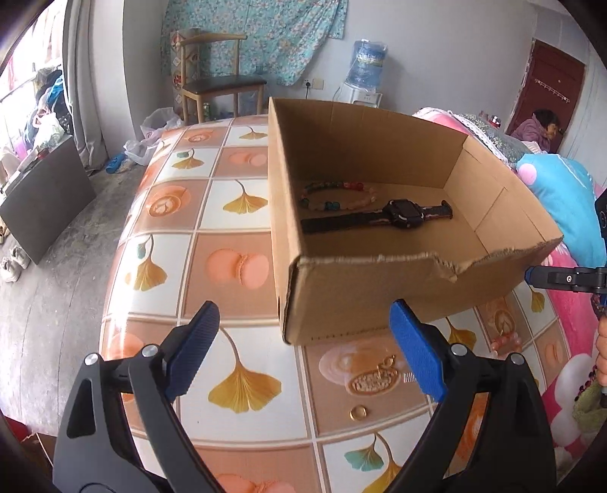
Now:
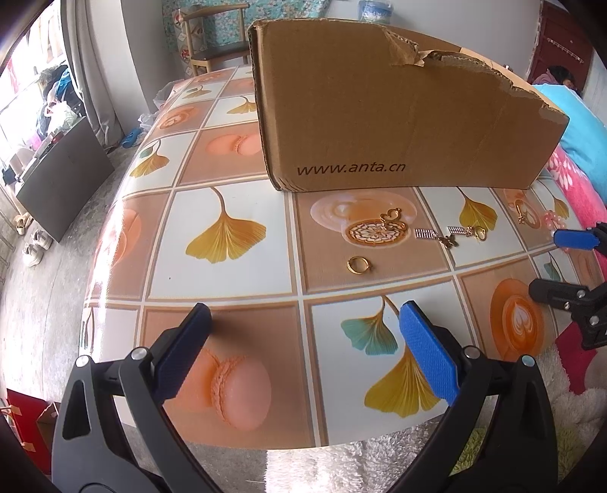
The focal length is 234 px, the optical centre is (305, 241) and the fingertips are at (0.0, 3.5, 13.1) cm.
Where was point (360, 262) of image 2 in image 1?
[359, 410]
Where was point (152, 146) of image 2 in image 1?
[145, 243]
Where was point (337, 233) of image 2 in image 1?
[341, 387]
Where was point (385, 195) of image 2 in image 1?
[382, 341]
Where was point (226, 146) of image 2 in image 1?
[227, 269]
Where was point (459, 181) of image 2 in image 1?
[449, 314]
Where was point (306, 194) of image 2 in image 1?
[314, 347]
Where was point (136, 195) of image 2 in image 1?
[138, 318]
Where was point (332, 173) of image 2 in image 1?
[341, 336]
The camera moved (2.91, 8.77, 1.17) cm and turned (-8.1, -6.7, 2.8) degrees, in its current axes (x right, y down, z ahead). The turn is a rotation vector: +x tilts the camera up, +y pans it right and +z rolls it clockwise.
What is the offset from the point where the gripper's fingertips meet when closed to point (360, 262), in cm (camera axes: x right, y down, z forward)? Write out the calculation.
In image 1: (359, 410)
Lens distortion: too large to triangulate
Estimated depth: about 13.1 cm
Right of the camera = (x - centre x) * depth / focal length = (360 - 305) * 13.1 / 234 = 3.1 cm
Down from the camera = (y - centre y) * depth / focal length = (262 - 241) * 13.1 / 234 = 1.2 cm
Offset = (right, down, depth) - fingertips = (3.1, 1.2, 13.1) - (0.0, 3.5, 13.1) = (3.1, -2.3, 0.0) cm
Between the fingers? no
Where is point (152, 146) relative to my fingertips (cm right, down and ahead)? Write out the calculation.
In image 1: (145, 243)
Lens distortion: too large to triangulate
Estimated depth: about 20.8 cm
Right of the camera: about -17.4 cm
Down from the camera: about -10.8 cm
Offset = (right, down, depth) - fingertips = (-17.4, -10.8, 20.8) - (0.0, 3.5, 13.1) = (-17.4, -14.3, 7.7) cm
Between the fingers? no
